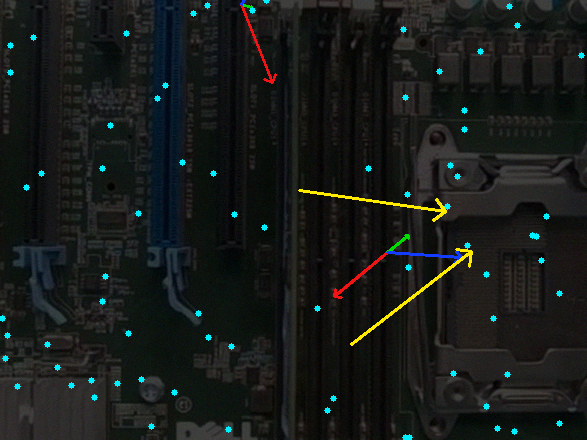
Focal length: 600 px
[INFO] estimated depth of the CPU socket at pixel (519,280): 198 mm
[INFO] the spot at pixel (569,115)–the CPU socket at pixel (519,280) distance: 58 mm
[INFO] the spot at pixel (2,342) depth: 190 mm
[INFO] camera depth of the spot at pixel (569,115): 203 mm
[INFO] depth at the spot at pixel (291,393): 179 mm
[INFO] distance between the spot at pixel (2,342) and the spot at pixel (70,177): 58 mm
